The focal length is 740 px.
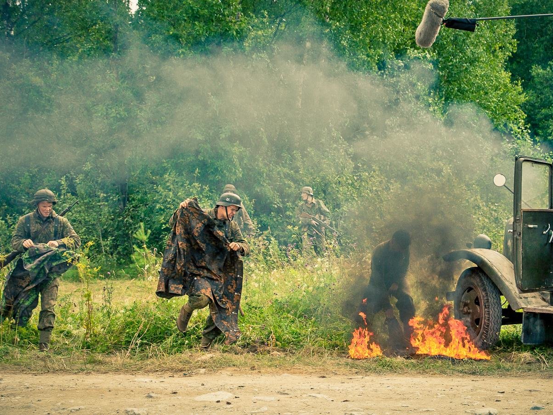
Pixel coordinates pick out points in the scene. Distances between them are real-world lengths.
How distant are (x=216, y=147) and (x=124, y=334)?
9.19 meters

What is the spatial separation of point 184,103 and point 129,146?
66.2 inches

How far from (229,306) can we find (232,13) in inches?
431

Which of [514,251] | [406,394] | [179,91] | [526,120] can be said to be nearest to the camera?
[406,394]

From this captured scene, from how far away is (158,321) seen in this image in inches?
340

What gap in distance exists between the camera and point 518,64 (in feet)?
111

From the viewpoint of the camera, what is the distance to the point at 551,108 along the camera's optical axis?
29.3 metres

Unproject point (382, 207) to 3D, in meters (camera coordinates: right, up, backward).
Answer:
(1.39, 0.00, -9.61)

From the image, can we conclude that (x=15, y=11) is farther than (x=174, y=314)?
Yes

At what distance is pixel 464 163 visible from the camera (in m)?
16.0

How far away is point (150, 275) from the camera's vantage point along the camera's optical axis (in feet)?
33.7

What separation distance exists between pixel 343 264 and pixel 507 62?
25.0 metres

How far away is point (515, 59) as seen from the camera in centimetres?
3376

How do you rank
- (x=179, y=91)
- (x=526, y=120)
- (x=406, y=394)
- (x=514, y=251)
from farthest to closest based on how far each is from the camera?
(x=526, y=120) → (x=179, y=91) → (x=514, y=251) → (x=406, y=394)

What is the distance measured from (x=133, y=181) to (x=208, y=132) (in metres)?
2.32

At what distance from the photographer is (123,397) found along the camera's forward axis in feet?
19.3

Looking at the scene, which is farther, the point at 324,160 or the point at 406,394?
the point at 324,160

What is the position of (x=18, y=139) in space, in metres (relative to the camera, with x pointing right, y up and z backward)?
(-6.47, 1.70, -18.77)

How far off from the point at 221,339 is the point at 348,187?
9.16 meters

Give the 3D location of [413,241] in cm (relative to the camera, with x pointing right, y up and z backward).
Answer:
(163, -41, -868)

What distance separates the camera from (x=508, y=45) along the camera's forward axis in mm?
28628

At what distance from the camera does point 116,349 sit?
8.28 metres
